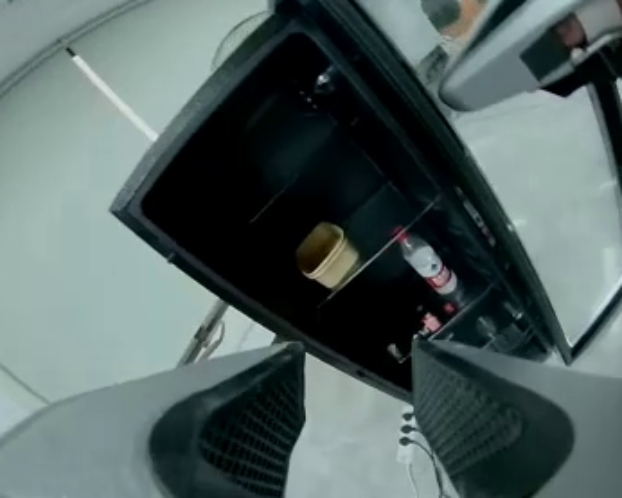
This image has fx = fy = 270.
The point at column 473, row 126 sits 0.31 m from the camera.
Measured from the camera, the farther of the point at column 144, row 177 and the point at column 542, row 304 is the point at column 542, row 304.
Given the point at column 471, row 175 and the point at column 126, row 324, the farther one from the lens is the point at column 126, row 324.
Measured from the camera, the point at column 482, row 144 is 0.32 m away.
